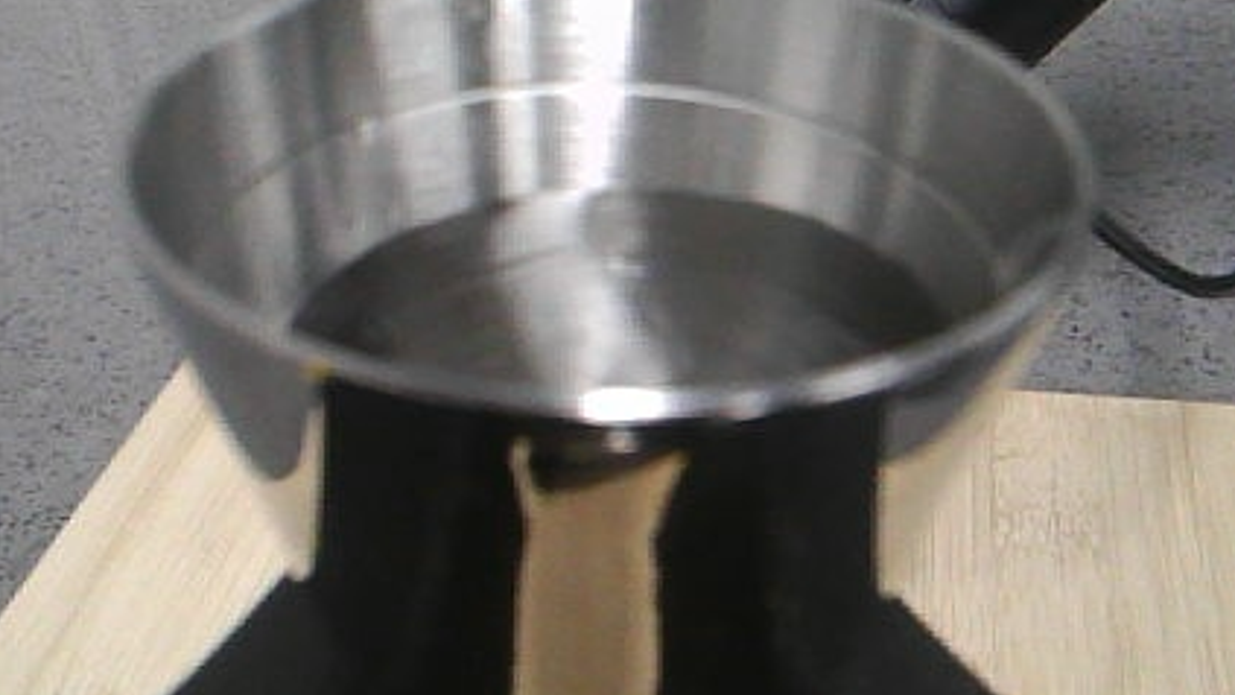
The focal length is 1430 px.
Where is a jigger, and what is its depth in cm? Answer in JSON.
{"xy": [567, 264], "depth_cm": 11.8}
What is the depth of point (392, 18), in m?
0.11
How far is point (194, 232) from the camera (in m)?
0.09
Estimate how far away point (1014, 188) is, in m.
0.09
